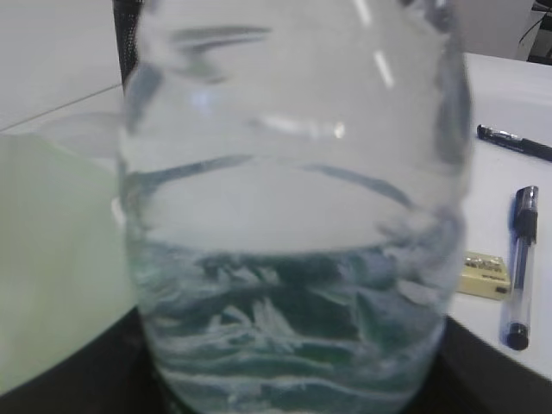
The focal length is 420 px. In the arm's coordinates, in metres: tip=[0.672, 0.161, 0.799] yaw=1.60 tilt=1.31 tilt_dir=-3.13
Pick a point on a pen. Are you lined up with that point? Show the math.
Pen: pixel (526, 213)
Going straight down, the gripper lands: below the picture
Error right in the picture ~ 0.162 m
Error up in the picture ~ 0.139 m
Picture right, in the arm's axes = (cos(yaw), sin(yaw)) = (cos(1.60), sin(1.60)) = (-0.029, 1.000)
Picture up, in the arm's axes = (-sin(yaw), cos(yaw)) = (-1.000, -0.029)
Move = error right * picture right + error up * picture up = 0.162 * (-0.029, 1.000) + 0.139 * (-1.000, -0.029) = (-0.144, 0.158) m
Target = tip + move = (0.672, 0.161) + (-0.144, 0.158) = (0.528, 0.319) m
Distance to move = sqrt((-0.144)**2 + 0.158**2) = 0.214 m
Lined up (within 0.02 m)? 0.214 >= 0.02, so no
